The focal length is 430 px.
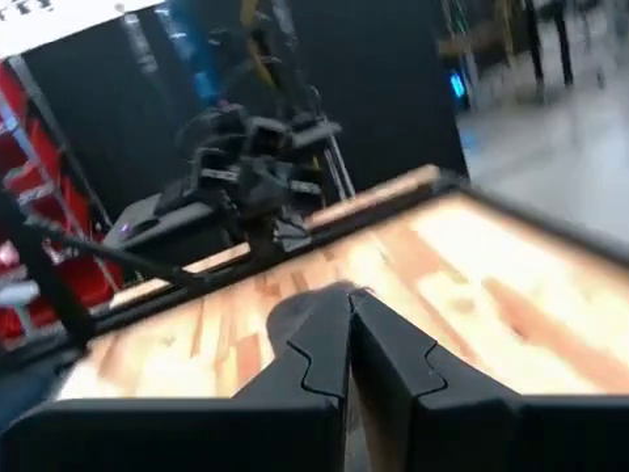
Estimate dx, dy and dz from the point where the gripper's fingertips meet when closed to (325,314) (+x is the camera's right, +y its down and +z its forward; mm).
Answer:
(-7, -3, -23)

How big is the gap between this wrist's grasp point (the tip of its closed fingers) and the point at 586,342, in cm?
37.3

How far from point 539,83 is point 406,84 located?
2.359m

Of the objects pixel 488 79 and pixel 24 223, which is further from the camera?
pixel 488 79

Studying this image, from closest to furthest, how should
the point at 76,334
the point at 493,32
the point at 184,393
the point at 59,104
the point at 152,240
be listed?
the point at 184,393, the point at 76,334, the point at 152,240, the point at 59,104, the point at 493,32

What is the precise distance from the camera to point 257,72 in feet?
5.056

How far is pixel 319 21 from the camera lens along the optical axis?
2.514m

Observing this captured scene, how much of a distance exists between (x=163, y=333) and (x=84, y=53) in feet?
7.383

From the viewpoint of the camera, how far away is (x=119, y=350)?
0.675 metres

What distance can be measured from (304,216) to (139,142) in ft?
6.382

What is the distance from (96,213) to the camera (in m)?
2.562

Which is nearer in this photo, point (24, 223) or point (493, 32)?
point (24, 223)

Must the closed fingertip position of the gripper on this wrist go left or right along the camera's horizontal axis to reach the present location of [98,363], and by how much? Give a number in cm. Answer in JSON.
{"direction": "left", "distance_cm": 34.7}

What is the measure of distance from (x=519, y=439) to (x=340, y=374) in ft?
0.100

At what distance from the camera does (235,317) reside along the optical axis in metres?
0.645

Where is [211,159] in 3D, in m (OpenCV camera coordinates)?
(-0.138, -0.103, 0.568)

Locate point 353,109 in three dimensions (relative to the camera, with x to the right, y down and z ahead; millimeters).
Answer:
(245, -805, 2710)

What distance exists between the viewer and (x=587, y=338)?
39.0 cm

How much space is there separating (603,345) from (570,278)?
111 mm

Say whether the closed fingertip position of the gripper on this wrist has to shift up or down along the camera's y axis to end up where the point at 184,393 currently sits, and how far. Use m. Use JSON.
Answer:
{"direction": "down", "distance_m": 0.174}

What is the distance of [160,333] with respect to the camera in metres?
0.685

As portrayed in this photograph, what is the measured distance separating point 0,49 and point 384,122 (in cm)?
220.9

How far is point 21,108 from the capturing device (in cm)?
211.9

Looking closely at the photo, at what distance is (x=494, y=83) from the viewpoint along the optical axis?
4.205 metres

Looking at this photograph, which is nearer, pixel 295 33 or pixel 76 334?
pixel 76 334

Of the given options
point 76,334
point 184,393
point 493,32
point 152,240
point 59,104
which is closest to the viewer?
point 184,393

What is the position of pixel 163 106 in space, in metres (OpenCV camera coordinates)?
(-0.881, -0.751, 2.460)
